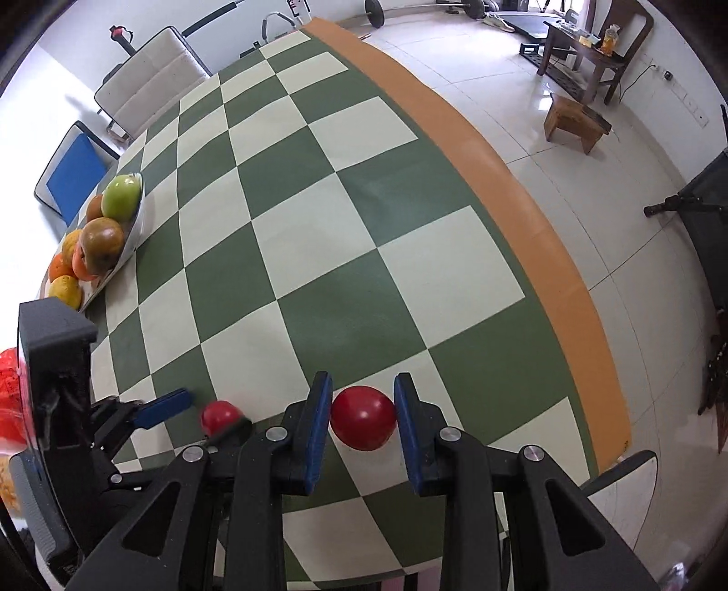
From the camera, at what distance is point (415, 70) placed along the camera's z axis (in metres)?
1.087

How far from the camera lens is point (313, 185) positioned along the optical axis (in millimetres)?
173

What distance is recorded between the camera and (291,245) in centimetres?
16.7

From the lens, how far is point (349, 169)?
17.0 centimetres

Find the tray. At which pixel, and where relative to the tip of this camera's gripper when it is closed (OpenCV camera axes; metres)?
(137, 227), offset (-0.228, -0.119, 0.079)

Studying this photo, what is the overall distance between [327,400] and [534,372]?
11.0cm

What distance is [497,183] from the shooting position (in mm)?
150

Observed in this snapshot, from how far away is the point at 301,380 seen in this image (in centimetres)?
15.1

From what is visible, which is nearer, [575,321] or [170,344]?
[575,321]

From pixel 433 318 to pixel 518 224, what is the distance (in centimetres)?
7.9

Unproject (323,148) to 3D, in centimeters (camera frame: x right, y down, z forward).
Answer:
(-2.7, -11.6, 17.8)

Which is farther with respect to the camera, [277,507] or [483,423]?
[483,423]

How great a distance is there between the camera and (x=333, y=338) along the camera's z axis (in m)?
0.152

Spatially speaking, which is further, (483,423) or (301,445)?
(483,423)

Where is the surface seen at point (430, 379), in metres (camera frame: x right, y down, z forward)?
(0.036, 0.036, 0.139)

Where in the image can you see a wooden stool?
(573, 121)

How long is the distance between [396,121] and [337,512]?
0.264 metres

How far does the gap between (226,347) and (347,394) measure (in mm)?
92

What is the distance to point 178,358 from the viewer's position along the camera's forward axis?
17.0 cm
